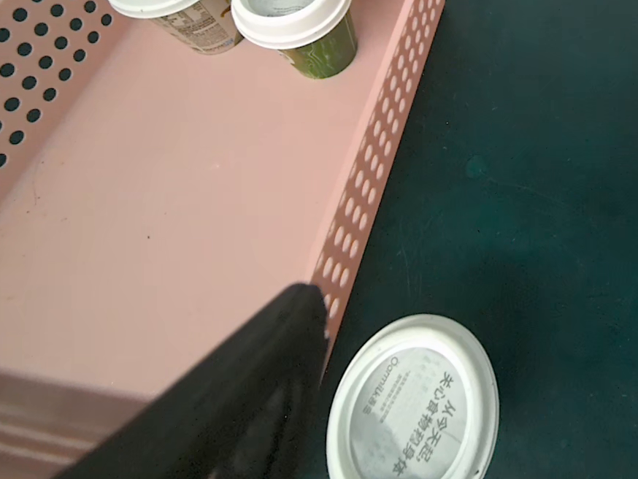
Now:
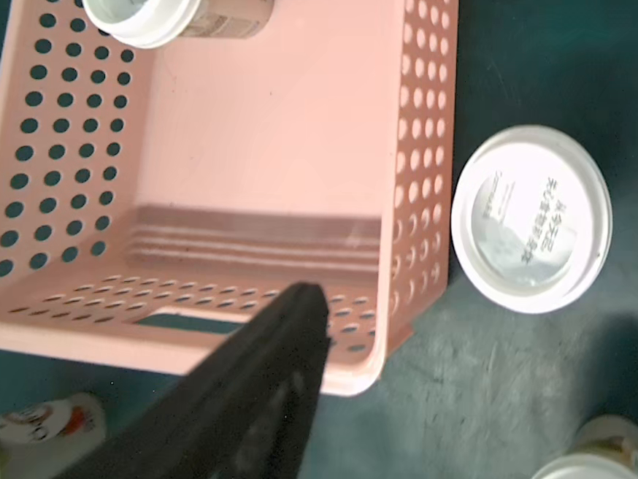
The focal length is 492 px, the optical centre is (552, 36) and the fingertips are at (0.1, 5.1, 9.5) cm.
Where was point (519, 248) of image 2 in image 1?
[394, 454]
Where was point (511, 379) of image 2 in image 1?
out of view
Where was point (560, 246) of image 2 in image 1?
[439, 457]
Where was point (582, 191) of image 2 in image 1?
[474, 395]
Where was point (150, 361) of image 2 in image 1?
out of view
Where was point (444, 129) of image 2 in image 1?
[336, 310]
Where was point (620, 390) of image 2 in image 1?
out of view
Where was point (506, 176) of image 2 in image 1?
[402, 365]
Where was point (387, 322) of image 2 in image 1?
out of view
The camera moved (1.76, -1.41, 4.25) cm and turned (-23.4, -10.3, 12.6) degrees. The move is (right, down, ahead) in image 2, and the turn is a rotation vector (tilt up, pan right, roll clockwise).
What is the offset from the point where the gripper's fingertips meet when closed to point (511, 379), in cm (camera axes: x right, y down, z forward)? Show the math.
In image 1: out of view, so can't triangulate
Depth by eye ~ 27.3 cm
Right of the camera ~ -2.3 cm
Down from the camera ~ 17.8 cm
From the fingertips = (right, down, depth) - fingertips = (-2.3, 17.8, 27.3) - (0.1, 5.1, 9.5) = (-2.4, 12.7, 17.8) cm
Between the fingers? no
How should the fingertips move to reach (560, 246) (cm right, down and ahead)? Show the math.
In image 1: (439, 457)
Lens distortion: small, but non-square pixels can throw off triangulation
Depth by eye ~ 20.8 cm
Right of the camera ~ 0.3 cm
Down from the camera ~ 8.3 cm
From the fingertips = (right, down, depth) - fingertips = (0.3, 8.3, 20.8) - (0.1, 5.1, 9.5) = (0.2, 3.2, 11.3) cm
Between the fingers? no
